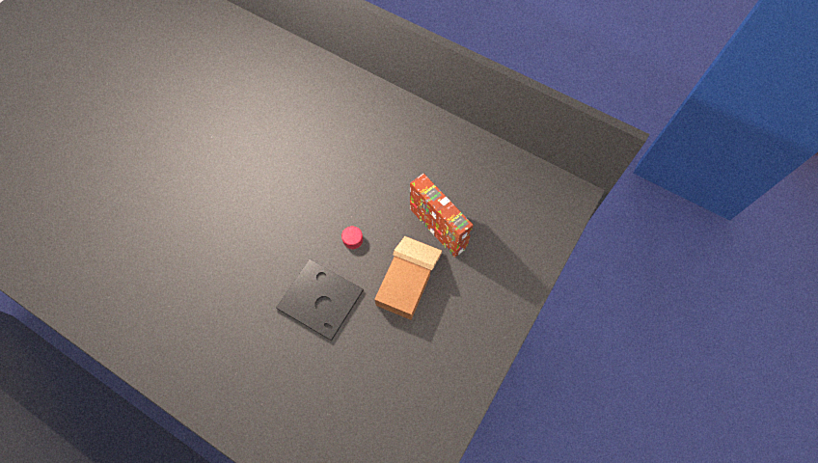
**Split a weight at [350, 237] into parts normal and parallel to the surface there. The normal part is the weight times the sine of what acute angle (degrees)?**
89 deg

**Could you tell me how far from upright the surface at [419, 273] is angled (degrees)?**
90 deg

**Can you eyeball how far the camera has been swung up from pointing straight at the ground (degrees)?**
24 deg

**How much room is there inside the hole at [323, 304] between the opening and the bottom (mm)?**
8 mm

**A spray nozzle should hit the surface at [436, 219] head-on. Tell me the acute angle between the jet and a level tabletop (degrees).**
1 deg

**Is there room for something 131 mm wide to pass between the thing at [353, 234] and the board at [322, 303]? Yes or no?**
no

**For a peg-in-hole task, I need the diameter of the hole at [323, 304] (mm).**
35 mm

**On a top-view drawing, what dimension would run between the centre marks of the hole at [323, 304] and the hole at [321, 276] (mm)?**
59 mm

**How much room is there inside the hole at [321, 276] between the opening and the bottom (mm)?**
6 mm

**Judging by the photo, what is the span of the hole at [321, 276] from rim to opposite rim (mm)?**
22 mm

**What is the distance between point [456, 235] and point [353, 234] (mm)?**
229 mm

